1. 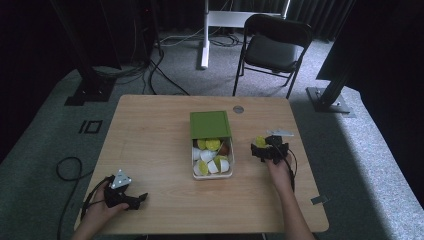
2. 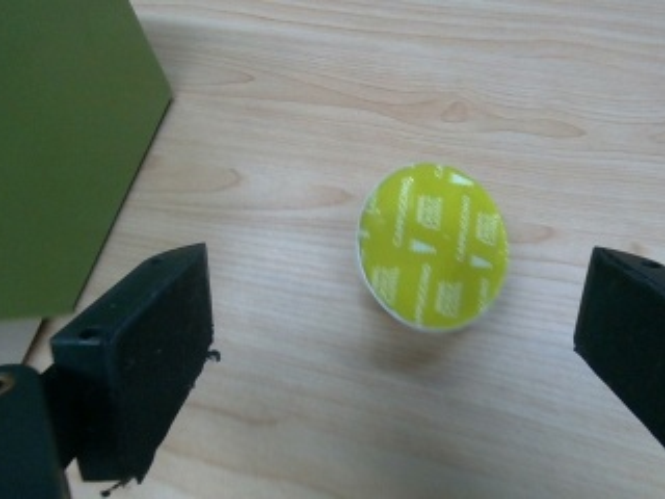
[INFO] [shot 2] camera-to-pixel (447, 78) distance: 0.227 m
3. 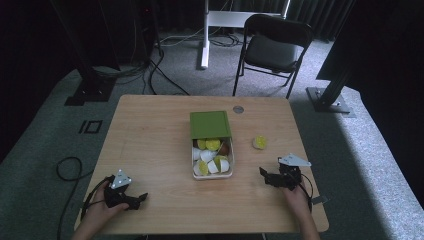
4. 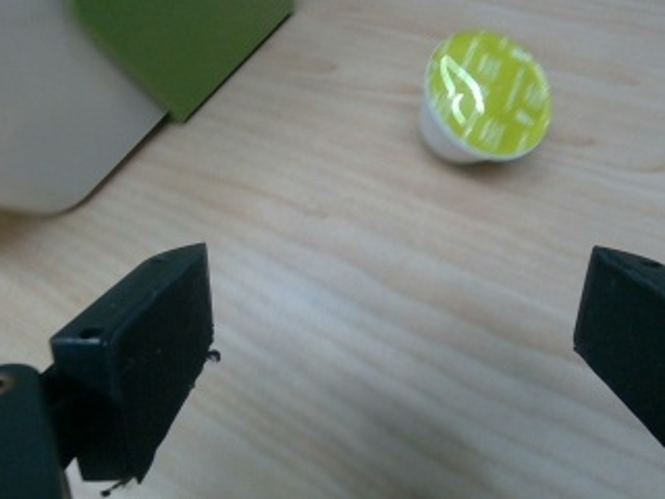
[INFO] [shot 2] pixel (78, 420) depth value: 0.065 m
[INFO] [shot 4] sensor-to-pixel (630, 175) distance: 0.188 m
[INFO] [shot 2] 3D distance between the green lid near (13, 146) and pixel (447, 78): 0.187 m
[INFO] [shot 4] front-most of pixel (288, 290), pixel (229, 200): pixel (288, 290)
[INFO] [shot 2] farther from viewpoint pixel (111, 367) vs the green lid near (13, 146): the green lid near (13, 146)
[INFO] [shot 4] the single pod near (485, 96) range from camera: 0.170 m
